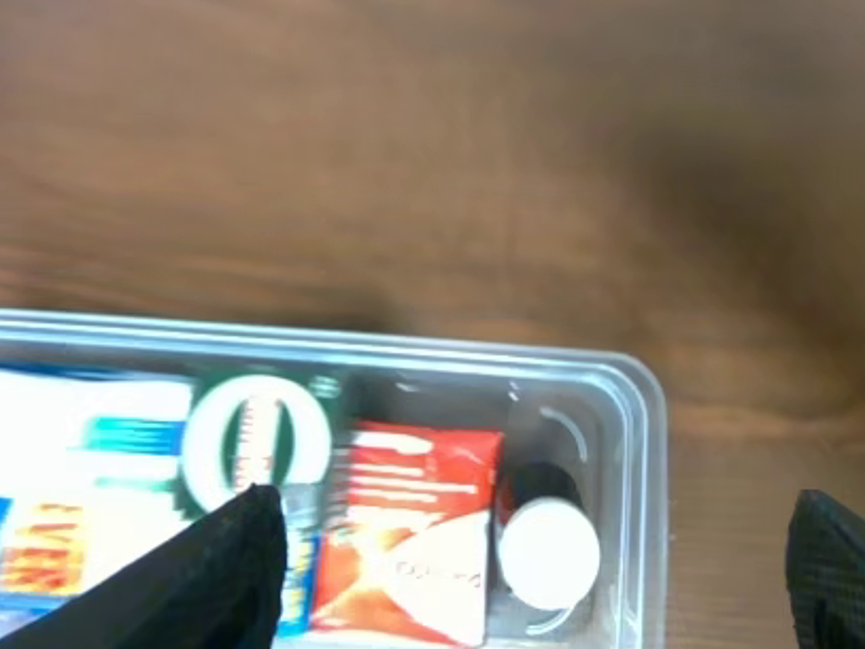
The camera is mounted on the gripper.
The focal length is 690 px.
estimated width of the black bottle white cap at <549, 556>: 0.032m
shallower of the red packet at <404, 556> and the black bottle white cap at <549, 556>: The black bottle white cap
